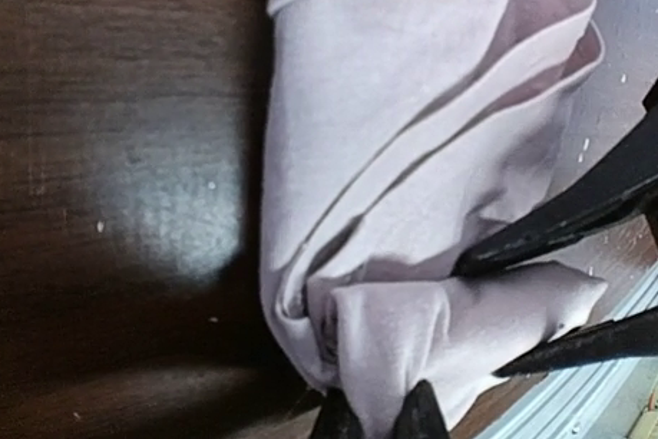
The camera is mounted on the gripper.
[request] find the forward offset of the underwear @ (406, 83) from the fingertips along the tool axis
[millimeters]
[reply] Approx. 28 mm.
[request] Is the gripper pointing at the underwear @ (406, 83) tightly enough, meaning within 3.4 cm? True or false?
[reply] false
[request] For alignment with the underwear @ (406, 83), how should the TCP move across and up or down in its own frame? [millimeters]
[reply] Right 5 mm, up 60 mm.
